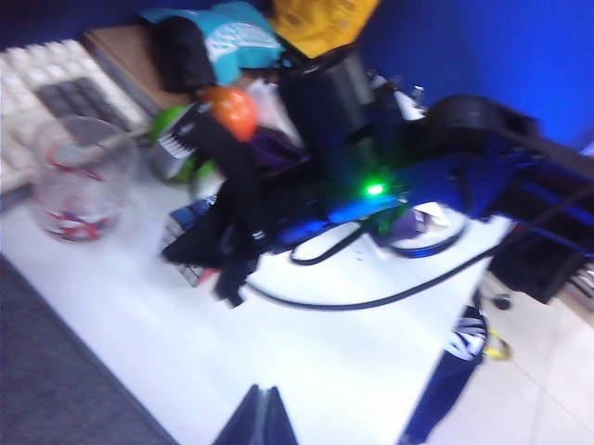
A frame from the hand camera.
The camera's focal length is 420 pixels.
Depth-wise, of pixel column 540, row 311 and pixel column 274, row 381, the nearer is pixel column 274, row 381.
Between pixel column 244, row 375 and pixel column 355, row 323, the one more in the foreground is pixel column 244, row 375.
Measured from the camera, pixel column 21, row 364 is 294 millimetres away.
